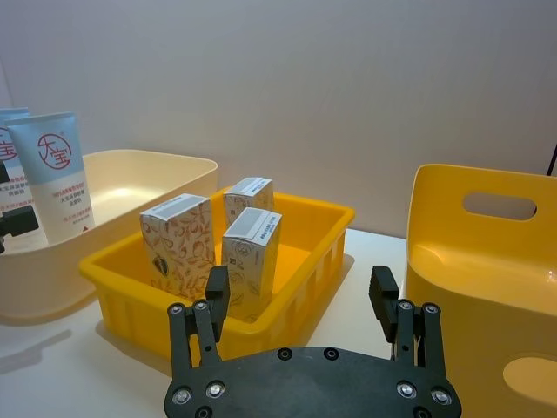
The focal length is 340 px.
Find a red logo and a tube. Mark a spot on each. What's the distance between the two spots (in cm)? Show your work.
Red logo: pixel (55, 154), depth ~ 35.7 cm
Tube: pixel (45, 139), depth ~ 34.7 cm
Offset across the image ~ 1.4 cm
Depth offset = 35.7 - 34.7 = 1.0 cm
Total distance = sqrt(offset across the image**2 + depth offset**2) = sqrt(1.4**2 + 1.0**2) = 1.7 cm
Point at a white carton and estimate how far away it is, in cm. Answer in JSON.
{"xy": [252, 192], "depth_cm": 35.9}
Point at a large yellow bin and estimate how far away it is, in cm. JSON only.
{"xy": [486, 267], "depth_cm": 43.1}
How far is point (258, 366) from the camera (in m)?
0.115
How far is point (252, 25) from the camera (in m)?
0.474
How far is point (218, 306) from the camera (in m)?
0.155
